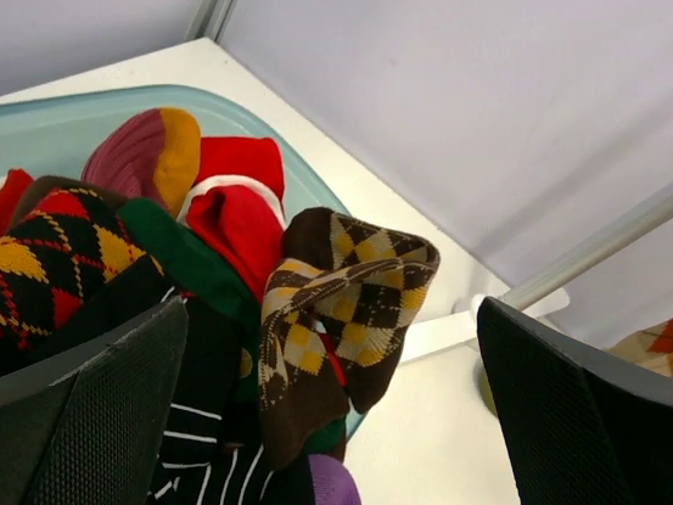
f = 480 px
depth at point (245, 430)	20.9 centimetres
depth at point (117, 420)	10.2 centimetres
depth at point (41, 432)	7.7 centimetres
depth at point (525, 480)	11.4 centimetres
